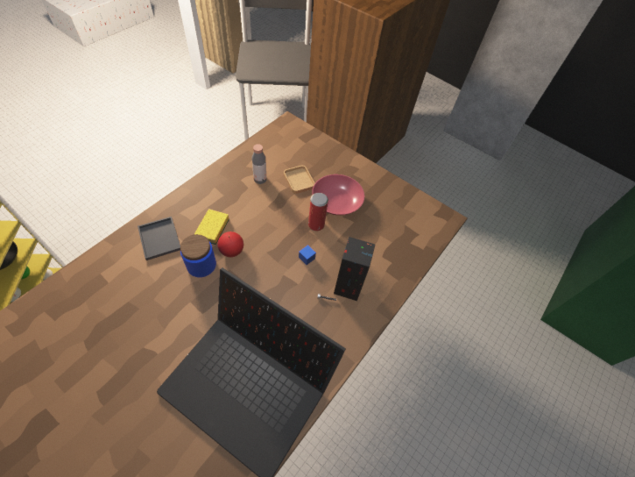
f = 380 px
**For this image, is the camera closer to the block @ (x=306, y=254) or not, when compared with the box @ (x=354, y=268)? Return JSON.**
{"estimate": false}

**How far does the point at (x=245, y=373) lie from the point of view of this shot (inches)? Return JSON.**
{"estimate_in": 37.7}

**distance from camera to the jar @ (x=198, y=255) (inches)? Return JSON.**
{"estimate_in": 40.4}

